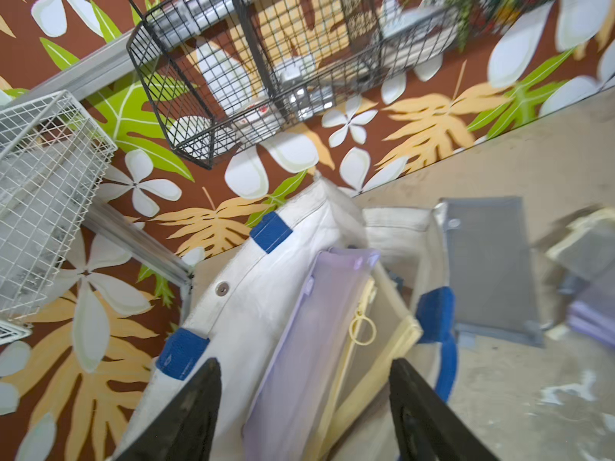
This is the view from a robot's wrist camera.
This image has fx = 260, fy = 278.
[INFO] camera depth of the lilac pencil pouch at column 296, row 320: 30.4 cm.
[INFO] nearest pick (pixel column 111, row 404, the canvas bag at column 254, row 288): The canvas bag at column 254, row 288.
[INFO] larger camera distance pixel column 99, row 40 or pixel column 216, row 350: Pixel column 99, row 40.
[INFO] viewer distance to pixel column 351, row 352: 24.1 cm.
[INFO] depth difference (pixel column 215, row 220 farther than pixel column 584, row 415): 28.3 cm.
